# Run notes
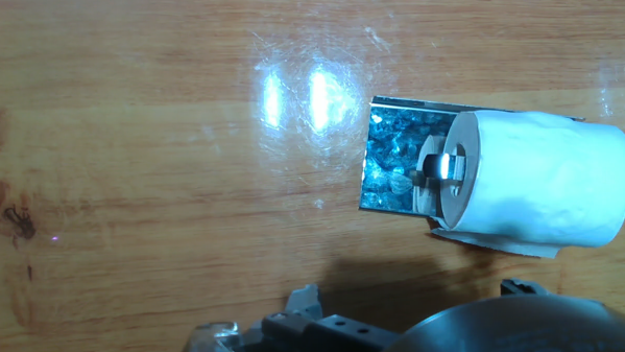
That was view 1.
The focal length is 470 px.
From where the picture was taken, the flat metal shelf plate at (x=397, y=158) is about 41.8 centimeters away.
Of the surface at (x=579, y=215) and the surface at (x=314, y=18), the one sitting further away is the surface at (x=314, y=18).
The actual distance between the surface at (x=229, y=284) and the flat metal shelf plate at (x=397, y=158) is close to 19.0 centimeters.
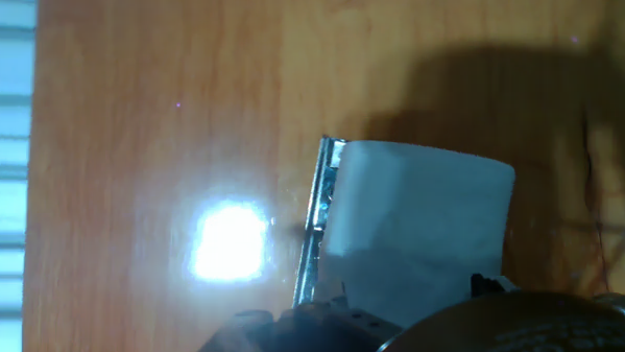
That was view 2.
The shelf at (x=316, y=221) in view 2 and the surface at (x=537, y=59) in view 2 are 19.5 centimeters apart.
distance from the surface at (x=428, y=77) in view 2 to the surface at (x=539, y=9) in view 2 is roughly 9.5 centimeters
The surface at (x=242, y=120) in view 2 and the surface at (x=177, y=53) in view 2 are 6.2 centimeters apart.
